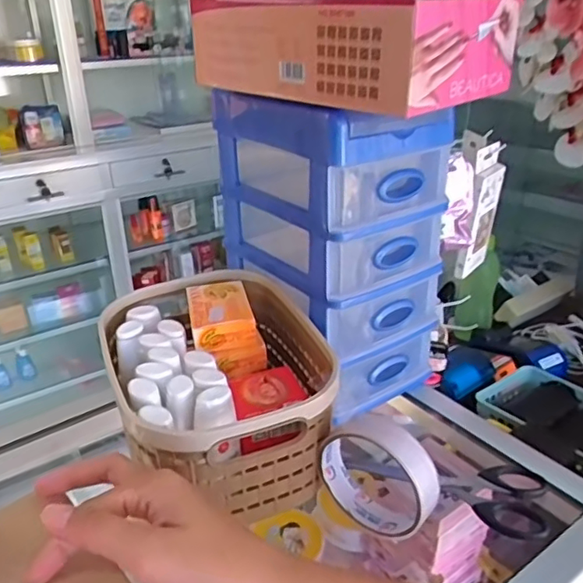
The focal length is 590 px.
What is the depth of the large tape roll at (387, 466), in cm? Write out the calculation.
Opposite edges: (334, 428), (426, 520)
Real span ≈ 9.0 cm
Span in pixels = √((426 − 334)² + (520 − 428)²) = 130 px
Distance = focal length × real span ÷ span in pixels = 590 × 9.0 ÷ 130 = 40.8 cm
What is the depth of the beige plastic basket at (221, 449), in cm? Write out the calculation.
Opposite edges: (246, 270), (246, 522)
Real span ≈ 20.2 cm
Span in pixels = 522 − 270 = 252 px
Distance = focal length × real span ÷ span in pixels = 590 × 20.2 ÷ 252 = 47.3 cm
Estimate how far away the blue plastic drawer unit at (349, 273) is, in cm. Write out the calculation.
Opposite edges: (332, 108), (334, 424)
Real span ≈ 29.2 cm
Span in pixels = √((334 − 332)² + (424 − 108)²) = 316 px
Distance = focal length × real span ÷ span in pixels = 590 × 29.2 ÷ 316 = 54.5 cm
